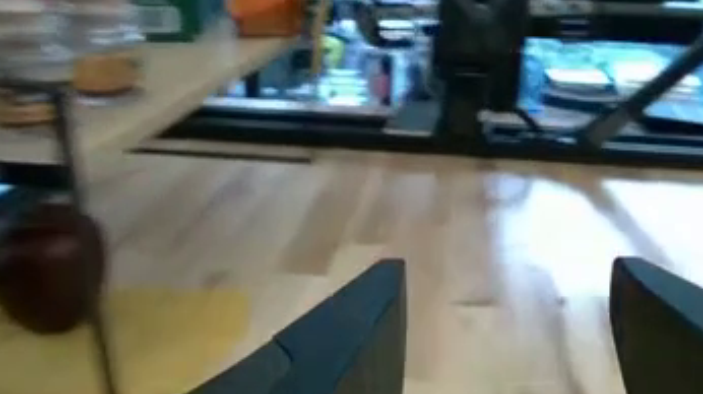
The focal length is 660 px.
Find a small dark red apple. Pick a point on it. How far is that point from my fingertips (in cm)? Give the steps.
Where the fingertips would meet: pixel (497, 297), depth ≈ 11.0 cm
Small dark red apple: pixel (39, 246), depth ≈ 37.2 cm
Forward = object depth - fingertip depth = 37.2 - 11.0 = 26.2 cm
Right of the fingertips ≈ -23.6 cm
Down from the fingertips ≈ 1.8 cm
Total distance = sqrt(forward^2 + right^2 + down^2) = sqrt(26.2^2 + (-23.6)^2 + 1.8^2) = 35.3 cm
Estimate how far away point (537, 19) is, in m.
0.54
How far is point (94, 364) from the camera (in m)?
0.37
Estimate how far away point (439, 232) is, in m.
0.56
